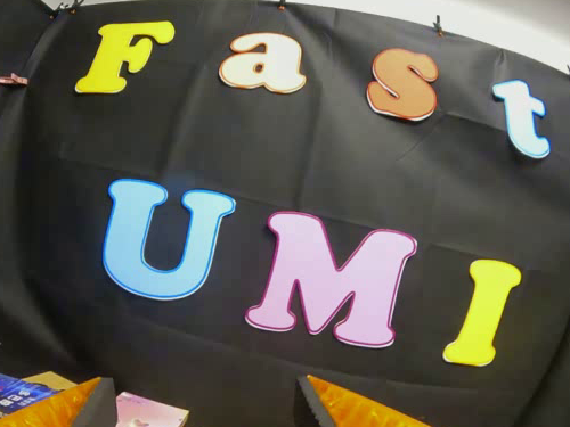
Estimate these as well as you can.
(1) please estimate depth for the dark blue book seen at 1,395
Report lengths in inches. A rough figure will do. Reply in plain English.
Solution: Depth: 20 inches.
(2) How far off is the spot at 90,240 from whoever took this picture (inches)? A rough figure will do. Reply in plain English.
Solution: Estimated at 36 inches.
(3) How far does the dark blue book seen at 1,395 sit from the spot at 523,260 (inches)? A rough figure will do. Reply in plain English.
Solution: Straight line: 50 inches.
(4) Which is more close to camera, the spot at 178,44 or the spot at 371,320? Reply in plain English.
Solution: It looks like the spot at 371,320 is nearer.
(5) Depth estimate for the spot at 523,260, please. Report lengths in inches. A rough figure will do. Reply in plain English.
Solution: Around 33 inches.
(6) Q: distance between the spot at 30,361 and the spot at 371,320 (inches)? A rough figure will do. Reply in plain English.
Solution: 40 inches or so.
